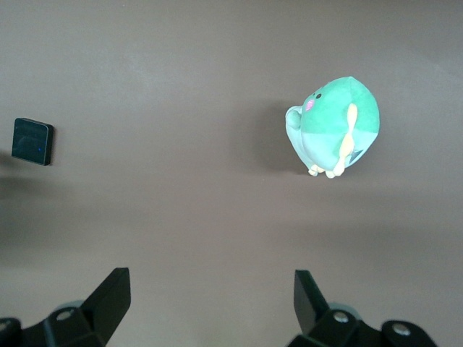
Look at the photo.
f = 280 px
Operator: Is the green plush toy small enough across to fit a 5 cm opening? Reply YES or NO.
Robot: NO
